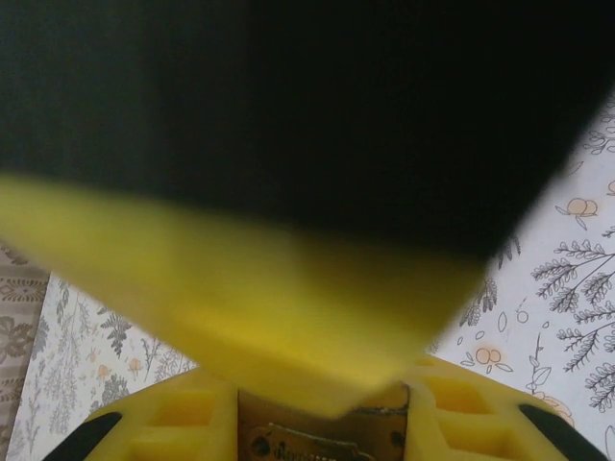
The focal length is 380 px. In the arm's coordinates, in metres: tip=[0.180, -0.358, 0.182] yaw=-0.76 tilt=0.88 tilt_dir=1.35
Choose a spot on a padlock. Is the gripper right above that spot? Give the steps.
Padlock: at (327, 437)
Going straight down, the gripper lands at: (459, 347)
Error right in the image ≈ 0.017 m, ignoring height (the point only appears left of the landing spot because of the viewpoint)
Error up in the image ≈ -0.008 m
Image right, in the arm's axes = (cos(yaw), sin(yaw)) = (cos(-0.76), sin(-0.76)) = (0.725, -0.689)
Image up, in the arm's axes = (-sin(yaw), cos(yaw)) = (0.689, 0.725)
Move = error right × image right + error up × image up = 0.017 × (0.725, -0.689) + (-0.008) × (0.689, 0.725) = (0.007, -0.018) m
Target = tip + move = (0.180, -0.358) + (0.007, -0.018) = (0.187, -0.376) m
Length of the move = √(0.007² + (-0.018)²) = 0.019 m
Lined up (within 0.02 m)? 0.019 < 0.02, so yes
